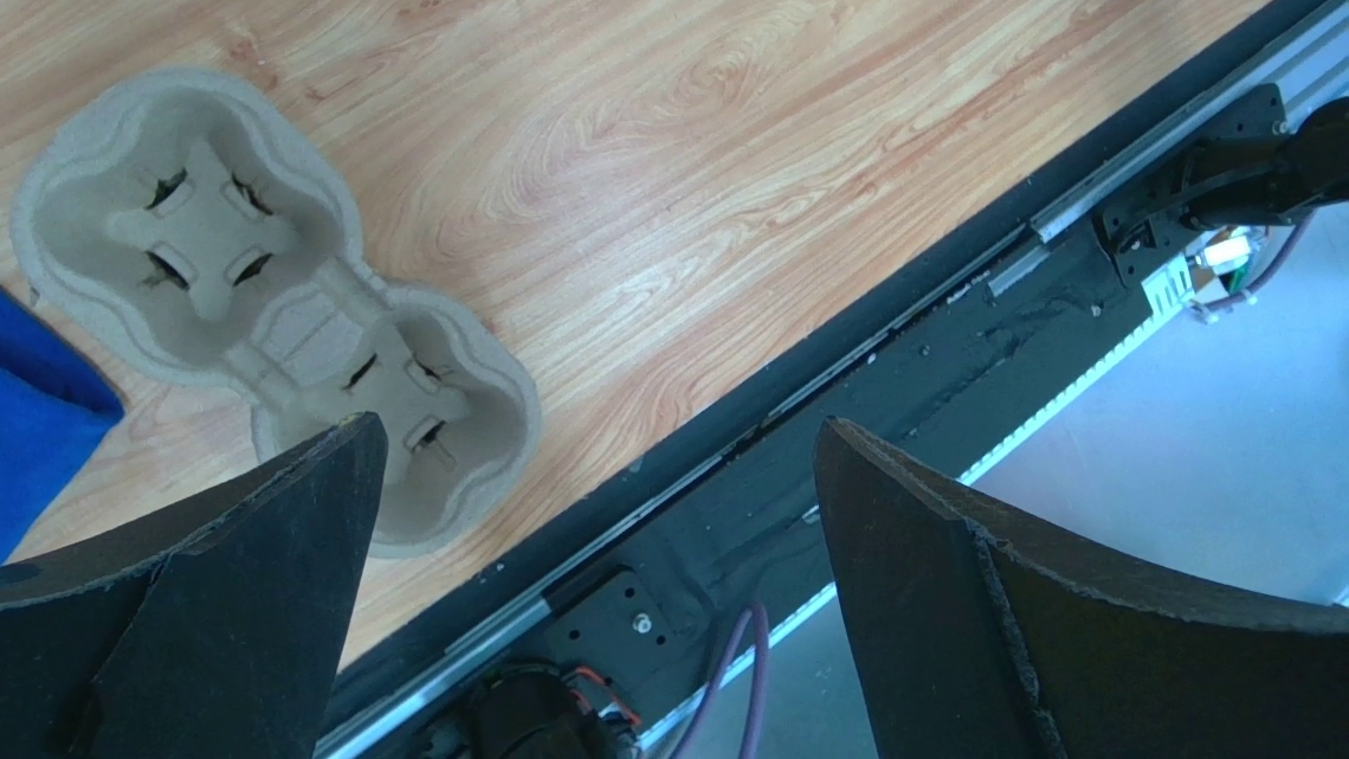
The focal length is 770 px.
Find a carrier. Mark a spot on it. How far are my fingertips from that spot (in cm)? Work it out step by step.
Where the fingertips would meet: pixel (598, 438), depth ≈ 14.9 cm
Carrier: pixel (262, 297), depth ≈ 30.9 cm
Forward = object depth - fingertip depth = 30.9 - 14.9 = 16.0 cm
Right of the fingertips ≈ -13.6 cm
Down from the fingertips ≈ -3.6 cm
Total distance = √(forward² + right² + down²) = √(16.0² + (-13.6)² + (-3.6)²) = 21.3 cm
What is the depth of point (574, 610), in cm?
44.7
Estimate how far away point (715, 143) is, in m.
0.443
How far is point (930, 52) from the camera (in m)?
0.484
